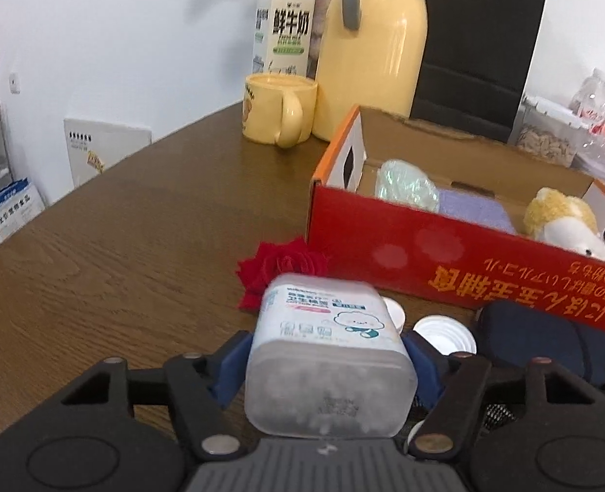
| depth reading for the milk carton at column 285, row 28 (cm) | 48.3 |
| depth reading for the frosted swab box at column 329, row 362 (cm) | 10.8 |
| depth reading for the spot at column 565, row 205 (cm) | 28.5 |
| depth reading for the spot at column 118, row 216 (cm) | 29.4 |
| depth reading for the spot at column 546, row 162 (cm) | 36.2 |
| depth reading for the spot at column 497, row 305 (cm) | 21.1 |
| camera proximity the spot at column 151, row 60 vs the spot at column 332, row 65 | spot at column 332, row 65 |
